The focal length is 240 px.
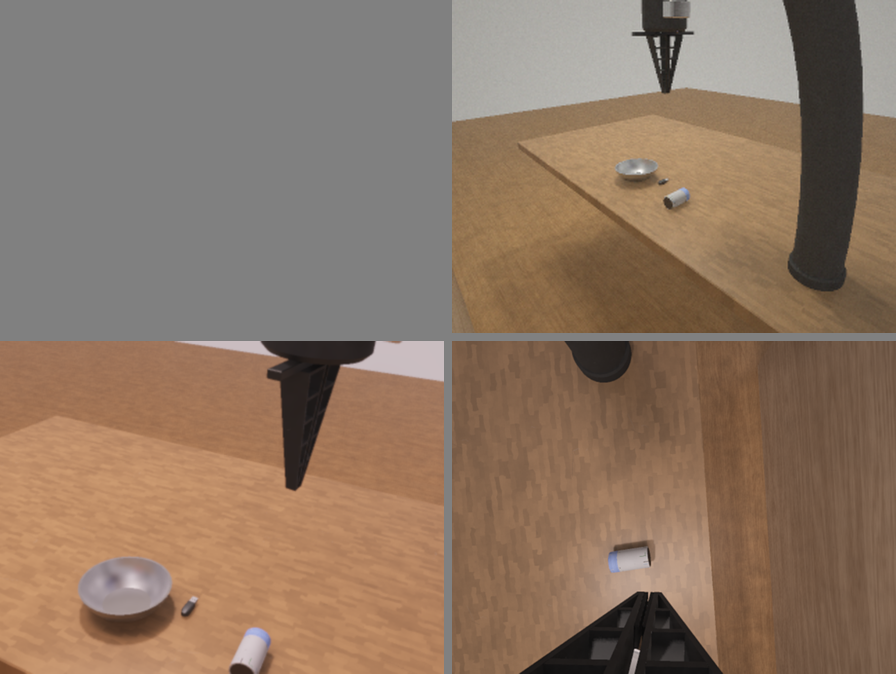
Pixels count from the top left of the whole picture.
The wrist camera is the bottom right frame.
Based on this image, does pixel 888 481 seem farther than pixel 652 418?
Yes

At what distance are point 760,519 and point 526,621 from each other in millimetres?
891

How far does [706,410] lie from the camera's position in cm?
102.2

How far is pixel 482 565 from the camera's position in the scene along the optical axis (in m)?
0.406

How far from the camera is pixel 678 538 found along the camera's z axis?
1.314 ft

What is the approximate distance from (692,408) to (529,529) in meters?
0.333

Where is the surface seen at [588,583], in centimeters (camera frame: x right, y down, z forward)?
(-14.3, 12.8, 40.5)

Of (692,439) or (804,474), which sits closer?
(692,439)

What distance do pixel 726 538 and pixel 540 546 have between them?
0.783 m

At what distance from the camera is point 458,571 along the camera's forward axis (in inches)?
16.00

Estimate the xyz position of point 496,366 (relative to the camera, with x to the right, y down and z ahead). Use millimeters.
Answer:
(-287, -228, 394)

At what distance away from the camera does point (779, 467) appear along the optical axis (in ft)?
2.865

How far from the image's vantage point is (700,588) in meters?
0.403

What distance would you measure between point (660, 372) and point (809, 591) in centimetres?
72.2

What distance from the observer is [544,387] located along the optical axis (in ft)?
1.293

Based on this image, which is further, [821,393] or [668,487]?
[821,393]

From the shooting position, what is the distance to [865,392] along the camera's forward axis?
0.469 meters

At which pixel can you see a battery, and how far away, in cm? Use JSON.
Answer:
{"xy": [629, 559], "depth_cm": 36.9}
